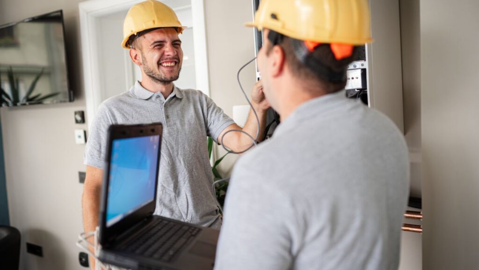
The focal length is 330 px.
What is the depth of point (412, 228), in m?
1.46
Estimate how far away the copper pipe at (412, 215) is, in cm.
147.1
